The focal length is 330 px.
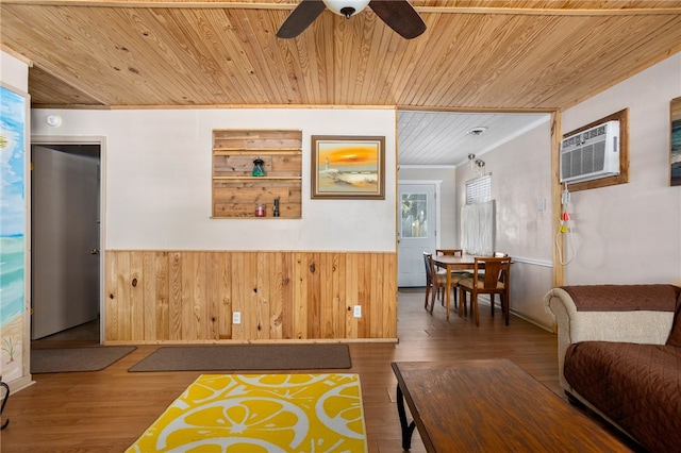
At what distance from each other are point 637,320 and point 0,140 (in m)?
4.50

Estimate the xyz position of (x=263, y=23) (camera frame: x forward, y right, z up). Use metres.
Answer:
(2.10, -0.49, 1.28)

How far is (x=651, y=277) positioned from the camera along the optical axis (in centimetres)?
252

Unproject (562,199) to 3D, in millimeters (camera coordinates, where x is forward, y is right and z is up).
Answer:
(3504, 2349, 287)

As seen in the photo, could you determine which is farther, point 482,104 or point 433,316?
point 433,316

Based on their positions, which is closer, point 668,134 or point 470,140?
point 668,134

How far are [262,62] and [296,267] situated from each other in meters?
1.96

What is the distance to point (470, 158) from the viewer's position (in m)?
5.72

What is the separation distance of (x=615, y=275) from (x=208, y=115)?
165 inches

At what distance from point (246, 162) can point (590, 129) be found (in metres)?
3.41

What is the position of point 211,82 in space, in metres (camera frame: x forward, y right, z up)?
(2.97, -1.16, 1.29)

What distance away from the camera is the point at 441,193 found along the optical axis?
684 centimetres

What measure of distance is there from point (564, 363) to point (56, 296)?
502 cm

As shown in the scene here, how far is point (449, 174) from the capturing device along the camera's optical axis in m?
6.87

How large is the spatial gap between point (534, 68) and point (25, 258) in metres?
4.27

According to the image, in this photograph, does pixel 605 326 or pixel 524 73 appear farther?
pixel 524 73

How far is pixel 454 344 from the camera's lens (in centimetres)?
342

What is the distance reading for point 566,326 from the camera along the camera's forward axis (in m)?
2.20

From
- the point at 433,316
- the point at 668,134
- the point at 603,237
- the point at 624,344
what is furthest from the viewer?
the point at 433,316

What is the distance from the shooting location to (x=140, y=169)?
352cm

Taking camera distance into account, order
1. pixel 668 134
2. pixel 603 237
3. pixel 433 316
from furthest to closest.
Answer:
1. pixel 433 316
2. pixel 603 237
3. pixel 668 134

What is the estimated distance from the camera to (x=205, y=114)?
355 cm

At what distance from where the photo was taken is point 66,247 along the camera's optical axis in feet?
12.9
